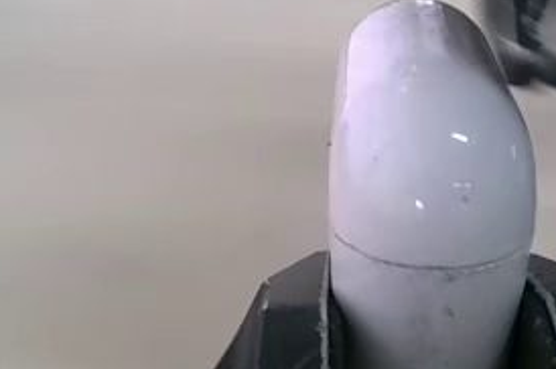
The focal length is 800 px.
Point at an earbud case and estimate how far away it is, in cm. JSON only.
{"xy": [429, 207], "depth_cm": 7.1}
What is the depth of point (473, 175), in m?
0.072
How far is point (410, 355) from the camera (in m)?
0.076
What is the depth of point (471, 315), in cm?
7.5
